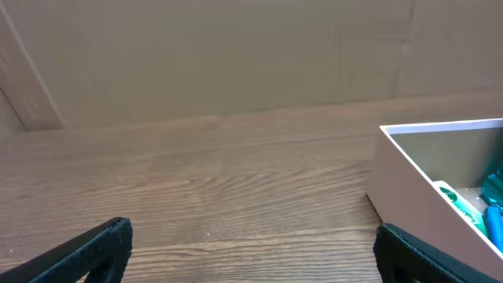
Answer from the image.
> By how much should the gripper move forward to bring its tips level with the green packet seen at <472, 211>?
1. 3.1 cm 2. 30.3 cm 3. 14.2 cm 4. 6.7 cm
3.
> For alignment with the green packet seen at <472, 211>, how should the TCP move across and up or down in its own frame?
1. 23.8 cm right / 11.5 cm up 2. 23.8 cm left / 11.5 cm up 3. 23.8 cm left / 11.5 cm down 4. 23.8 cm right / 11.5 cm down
4.
